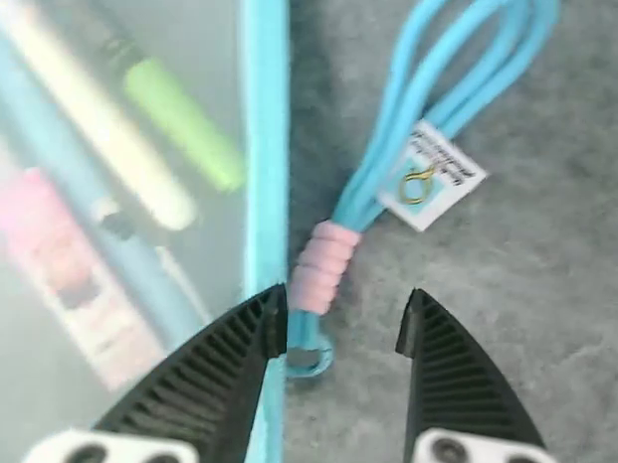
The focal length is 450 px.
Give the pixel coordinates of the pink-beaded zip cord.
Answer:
(322, 265)

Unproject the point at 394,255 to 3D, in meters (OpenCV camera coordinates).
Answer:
(0.032, 0.009, 0.165)

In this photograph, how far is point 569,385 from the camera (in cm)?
17.3

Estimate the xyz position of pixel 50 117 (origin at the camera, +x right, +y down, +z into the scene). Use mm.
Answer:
(-94, -41, 165)

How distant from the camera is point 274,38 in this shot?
141 mm

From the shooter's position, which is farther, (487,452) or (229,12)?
(229,12)

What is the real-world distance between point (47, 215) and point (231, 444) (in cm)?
12.8

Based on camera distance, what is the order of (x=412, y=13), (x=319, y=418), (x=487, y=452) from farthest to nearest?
(x=319, y=418) > (x=412, y=13) > (x=487, y=452)

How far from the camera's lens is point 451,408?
0.285 ft

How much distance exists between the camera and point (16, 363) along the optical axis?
0.187 metres

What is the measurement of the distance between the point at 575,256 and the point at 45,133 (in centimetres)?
19.8

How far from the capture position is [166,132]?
0.163m

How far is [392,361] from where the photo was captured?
0.571ft

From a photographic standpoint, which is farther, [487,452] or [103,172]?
[103,172]

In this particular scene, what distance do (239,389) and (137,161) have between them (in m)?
0.105

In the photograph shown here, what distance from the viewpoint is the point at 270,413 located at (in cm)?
14.6

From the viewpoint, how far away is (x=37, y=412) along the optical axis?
0.193m

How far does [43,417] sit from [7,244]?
0.251 feet
